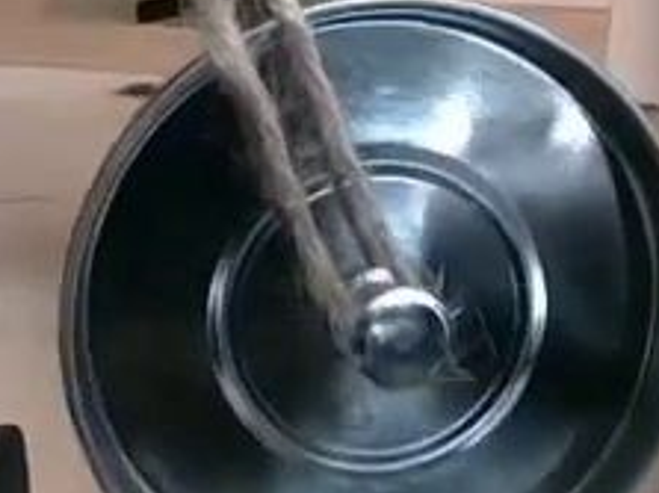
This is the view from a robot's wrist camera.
Operator: Under 100 millimetres from the camera, the spot at (x=33, y=228)? Reply YES or NO.
Robot: NO.
Operator: For this image, is the spot at (x=28, y=302) less than 84 millimetres away from the camera? Reply YES or NO.
Robot: NO.
Operator: How far is the spot at (x=134, y=78) away from the spot at (x=16, y=72)?
Robot: 23 millimetres.
